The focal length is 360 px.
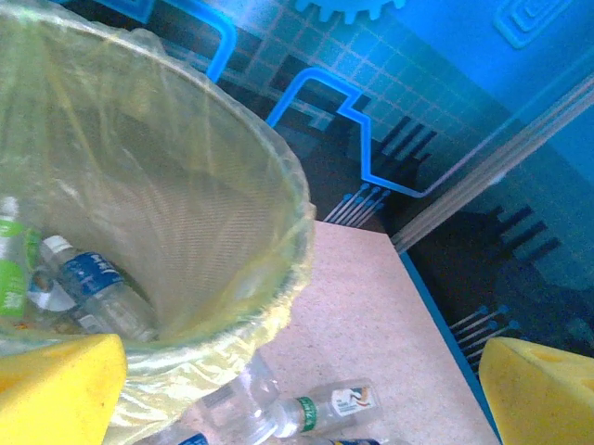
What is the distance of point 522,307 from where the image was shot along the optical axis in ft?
2.46

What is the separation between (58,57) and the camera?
0.27 m

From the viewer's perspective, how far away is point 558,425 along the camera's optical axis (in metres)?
0.07

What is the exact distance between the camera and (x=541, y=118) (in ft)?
2.45

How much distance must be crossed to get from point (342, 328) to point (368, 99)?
0.40m

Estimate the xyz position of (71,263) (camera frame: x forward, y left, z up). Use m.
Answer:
(0.376, 0.237, -0.044)

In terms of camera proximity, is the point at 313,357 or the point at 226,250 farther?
the point at 313,357

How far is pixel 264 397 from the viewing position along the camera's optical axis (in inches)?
15.07

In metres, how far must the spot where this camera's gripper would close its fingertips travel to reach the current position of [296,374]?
0.47

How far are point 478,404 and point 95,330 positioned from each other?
746 mm

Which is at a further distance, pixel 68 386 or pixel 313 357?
pixel 313 357

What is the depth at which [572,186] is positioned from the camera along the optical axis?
713mm

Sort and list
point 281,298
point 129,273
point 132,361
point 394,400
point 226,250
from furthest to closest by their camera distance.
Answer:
point 394,400
point 129,273
point 226,250
point 281,298
point 132,361

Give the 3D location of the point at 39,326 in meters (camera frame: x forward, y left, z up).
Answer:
(0.334, 0.241, -0.098)

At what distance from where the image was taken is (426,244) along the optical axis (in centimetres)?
95.0

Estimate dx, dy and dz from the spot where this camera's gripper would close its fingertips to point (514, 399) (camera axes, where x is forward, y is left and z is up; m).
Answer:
(-0.014, -0.047, -0.005)

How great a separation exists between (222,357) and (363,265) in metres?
0.67

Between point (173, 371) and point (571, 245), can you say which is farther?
point (571, 245)

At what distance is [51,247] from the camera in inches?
15.20

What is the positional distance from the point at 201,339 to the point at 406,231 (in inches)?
34.16

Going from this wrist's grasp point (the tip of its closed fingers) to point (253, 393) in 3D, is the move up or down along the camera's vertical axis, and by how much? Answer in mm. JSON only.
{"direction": "down", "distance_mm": 146}

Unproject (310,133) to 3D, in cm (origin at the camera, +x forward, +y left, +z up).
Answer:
(60.6, -2.3, 14.9)

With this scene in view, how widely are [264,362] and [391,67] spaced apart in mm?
459

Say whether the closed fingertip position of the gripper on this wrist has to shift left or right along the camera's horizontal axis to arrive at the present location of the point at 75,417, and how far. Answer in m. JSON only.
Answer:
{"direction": "left", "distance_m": 0.048}

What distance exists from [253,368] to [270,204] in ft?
0.65

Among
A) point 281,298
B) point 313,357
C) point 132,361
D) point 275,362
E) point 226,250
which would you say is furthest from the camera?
point 313,357

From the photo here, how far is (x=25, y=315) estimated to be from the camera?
1.103 ft
